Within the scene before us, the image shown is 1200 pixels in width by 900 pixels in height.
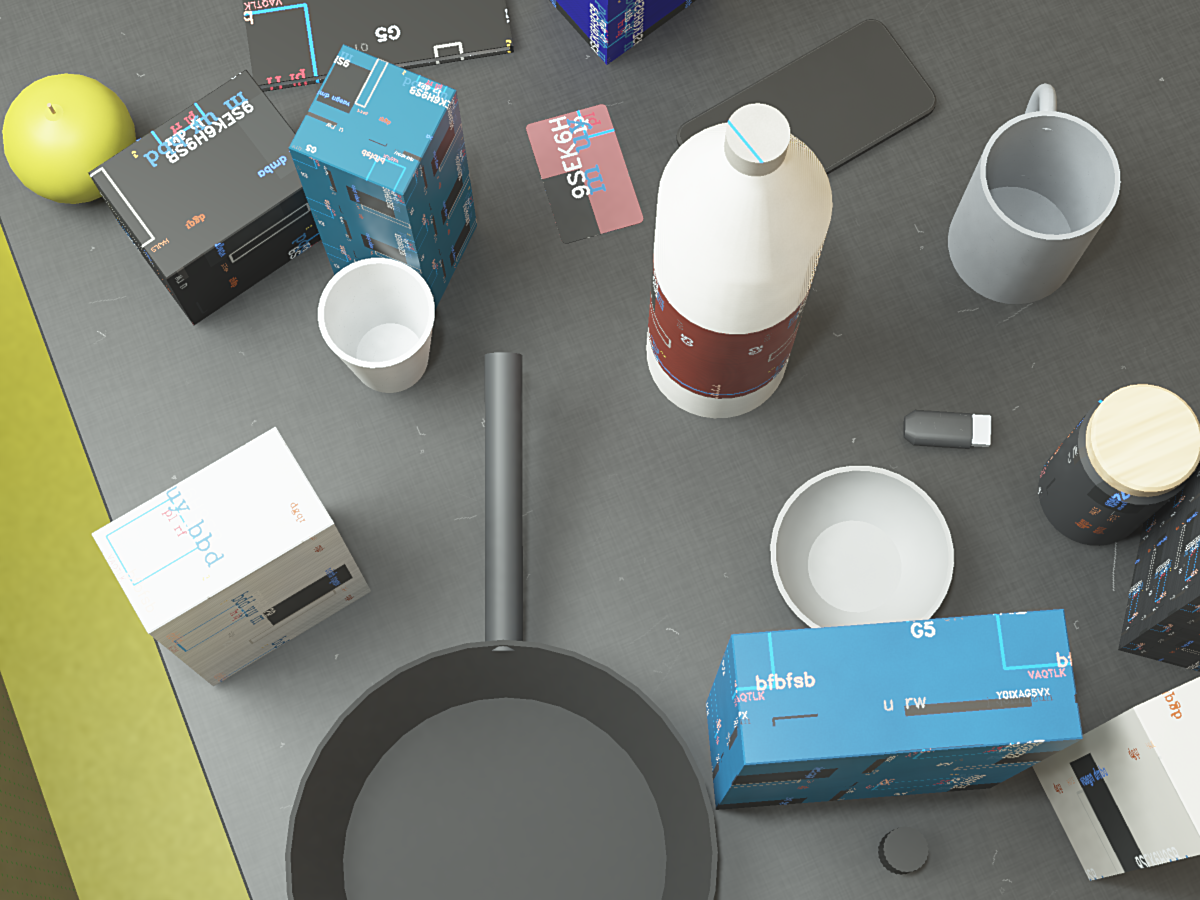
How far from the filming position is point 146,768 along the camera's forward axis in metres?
2.017

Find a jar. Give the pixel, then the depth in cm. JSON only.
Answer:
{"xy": [1120, 464], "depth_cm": 103.9}

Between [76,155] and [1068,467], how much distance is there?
2.020ft

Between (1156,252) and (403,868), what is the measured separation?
0.601 meters

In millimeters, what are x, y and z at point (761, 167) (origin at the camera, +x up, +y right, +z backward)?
(132, 75, -891)

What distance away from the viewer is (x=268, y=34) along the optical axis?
1.237 m

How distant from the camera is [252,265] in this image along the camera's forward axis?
1.174 metres

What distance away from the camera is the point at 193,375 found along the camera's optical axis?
1.183 metres

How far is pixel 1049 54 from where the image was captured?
1.245m

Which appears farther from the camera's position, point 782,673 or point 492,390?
point 492,390

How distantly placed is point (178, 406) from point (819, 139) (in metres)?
0.437

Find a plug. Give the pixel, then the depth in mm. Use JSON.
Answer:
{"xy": [947, 429], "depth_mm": 1161}

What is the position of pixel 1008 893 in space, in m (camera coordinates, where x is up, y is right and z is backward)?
(-0.255, 0.235, -1.098)

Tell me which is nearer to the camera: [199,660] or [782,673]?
[782,673]

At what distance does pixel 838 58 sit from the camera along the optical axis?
4.052ft

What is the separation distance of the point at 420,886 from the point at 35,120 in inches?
20.12

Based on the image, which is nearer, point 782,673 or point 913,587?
point 782,673

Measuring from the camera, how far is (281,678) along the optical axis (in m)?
1.131

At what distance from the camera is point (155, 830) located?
199.9 cm
